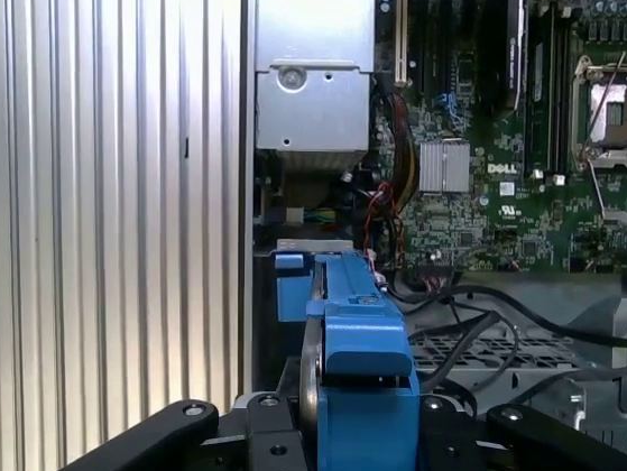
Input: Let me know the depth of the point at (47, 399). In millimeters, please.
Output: 407 mm.
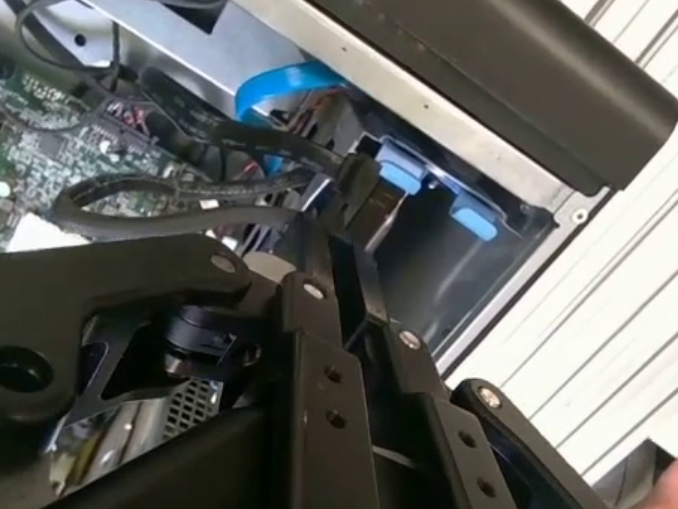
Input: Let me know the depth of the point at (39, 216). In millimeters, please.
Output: 330 mm.
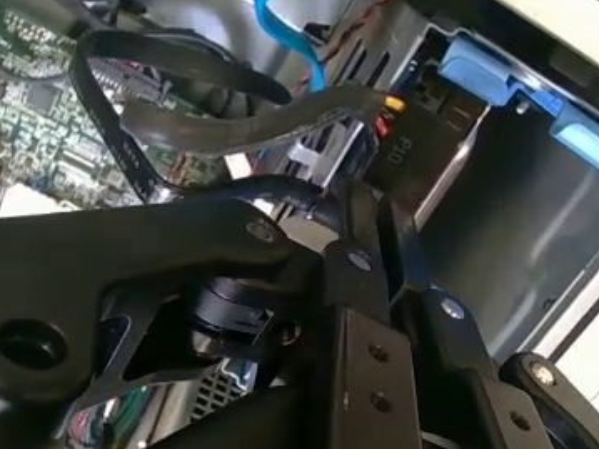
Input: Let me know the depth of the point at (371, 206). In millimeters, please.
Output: 153 mm.
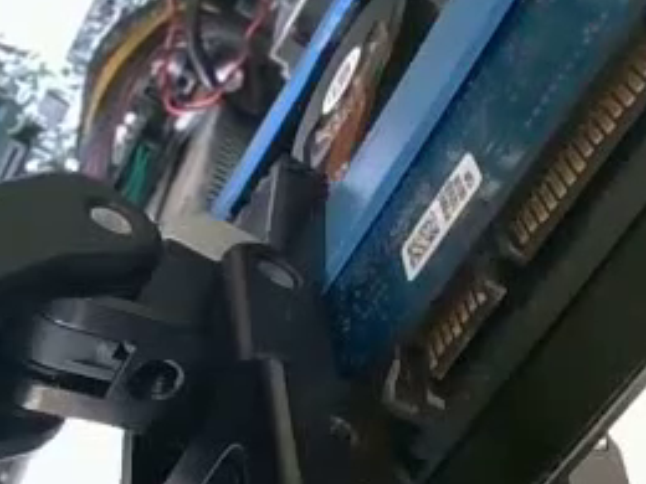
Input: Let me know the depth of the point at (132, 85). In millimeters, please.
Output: 374 mm.
